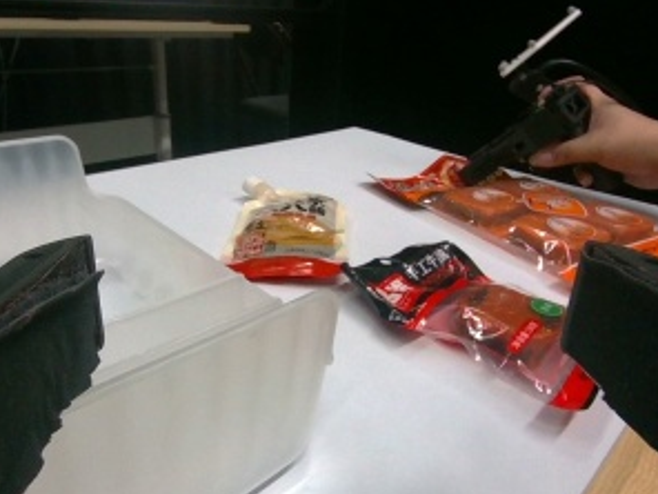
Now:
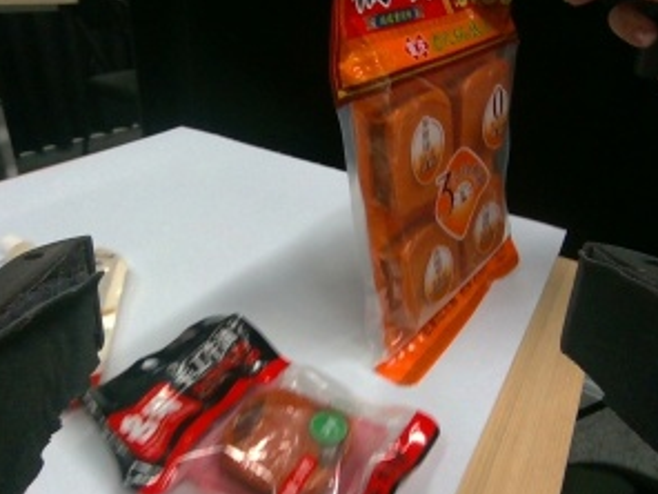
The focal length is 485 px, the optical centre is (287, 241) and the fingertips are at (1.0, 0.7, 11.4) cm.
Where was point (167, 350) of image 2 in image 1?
[397, 254]
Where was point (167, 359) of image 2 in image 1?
[398, 261]
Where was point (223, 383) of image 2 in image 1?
[447, 279]
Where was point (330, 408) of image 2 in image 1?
[538, 299]
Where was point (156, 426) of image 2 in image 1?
[401, 295]
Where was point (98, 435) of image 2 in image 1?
[364, 292]
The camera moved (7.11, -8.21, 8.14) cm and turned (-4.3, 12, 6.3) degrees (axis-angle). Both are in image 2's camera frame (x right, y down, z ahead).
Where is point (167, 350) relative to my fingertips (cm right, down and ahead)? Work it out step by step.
Same point in image 1: (397, 254)
Lens distortion: small
Corrected for the turn = (397, 254) rotated by (4.3, -12, -6.3) degrees = (293, 211)
Disparity in y = 211 - 350 = -139 px
Pixels from centre = 211 - 241 = -30 px
Depth = (focal length × move down - pixels from centre × move ahead) / disparity = (485 × (-8.21) - (-30) × 8.14) / (-139) = (-3981.85 - (-244.2)) / (-139) = -3737.65 / (-139) = 26.9 cm
Right of the camera = (x - centre x) × depth / focal length = (167 - 287) × 26.9 / 485 = -6.7 cm
Down from the camera = (y - centre y) × depth / focal length = (350 - 241) × 26.9 / 485 = 6.0 cm
From the fingertips = (right, down, depth) - fingertips = (-6.7, 6.0, 26.9) - (1.0, 0.7, 11.4) = (-7.7, 5.3, 15.5) cm
Between the fingers? no
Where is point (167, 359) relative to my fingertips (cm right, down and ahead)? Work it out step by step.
Same point in image 1: (398, 261)
Lens distortion: small
Corrected for the turn = (398, 261) rotated by (4.3, -12, -6.3) degrees = (294, 218)
Disparity in y = 218 - 359 = -141 px
Pixels from centre = 218 - 241 = -23 px
Depth = (focal length × move down - pixels from centre × move ahead) / disparity = (485 × (-8.21) - (-23) × 8.14) / (-141) = (-3981.85 - (-187.22)) / (-141) = -3794.63 / (-141) = 26.9 cm
Right of the camera = (x - centre x) × depth / focal length = (167 - 287) × 26.9 / 485 = -6.7 cm
Down from the camera = (y - centre y) × depth / focal length = (359 - 241) × 26.9 / 485 = 6.5 cm
From the fingertips = (right, down, depth) - fingertips = (-6.7, 6.5, 26.9) - (1.0, 0.7, 11.4) = (-7.7, 5.8, 15.5) cm
Between the fingers? no
